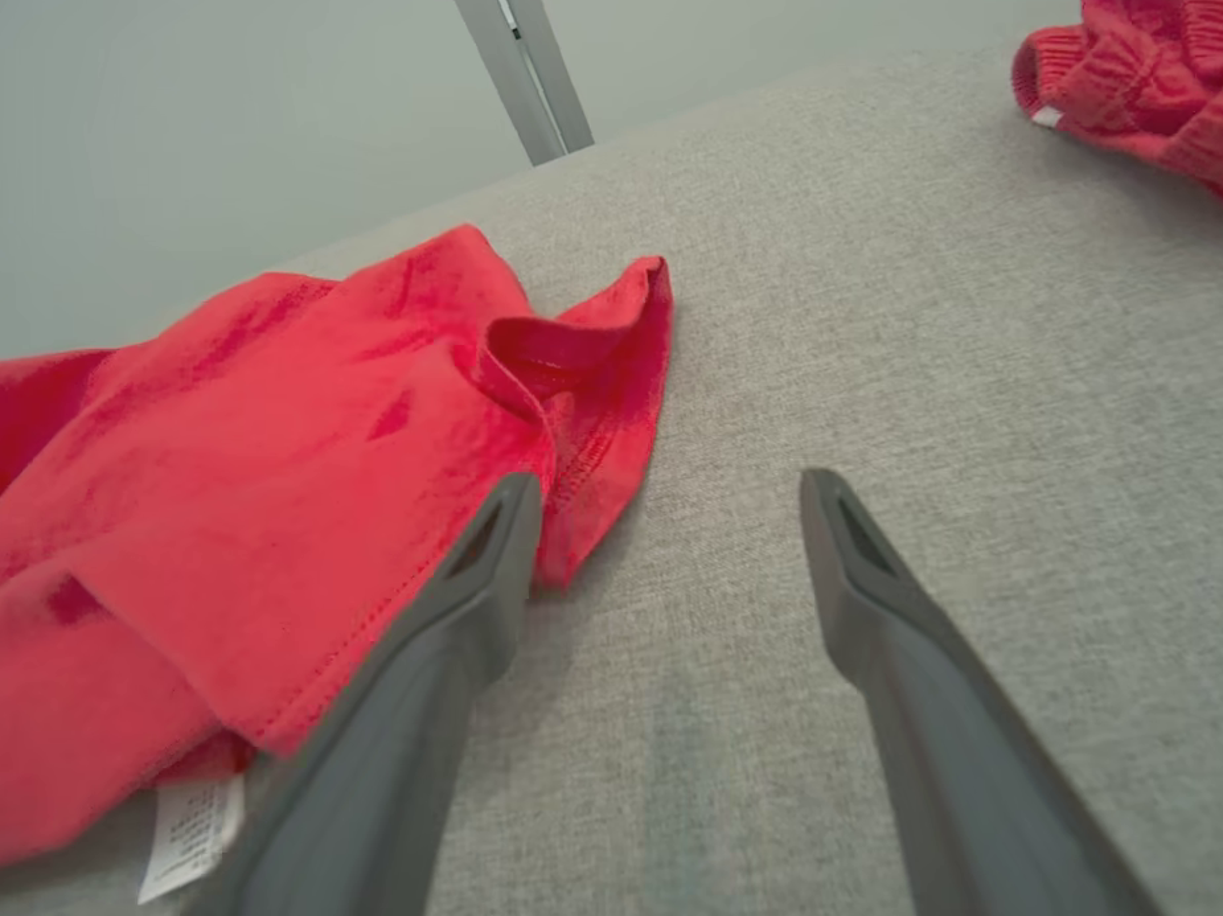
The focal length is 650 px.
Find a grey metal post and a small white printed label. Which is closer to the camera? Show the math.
Grey metal post: at (518, 56), depth ~ 64.2 cm
Small white printed label: at (192, 830), depth ~ 15.3 cm
Depths: 15.3 < 64.2
Closer: small white printed label
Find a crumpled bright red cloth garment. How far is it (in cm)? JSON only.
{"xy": [195, 467], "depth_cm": 20.8}
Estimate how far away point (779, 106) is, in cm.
32.9
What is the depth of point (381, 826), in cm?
5.8
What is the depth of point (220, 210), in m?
0.72
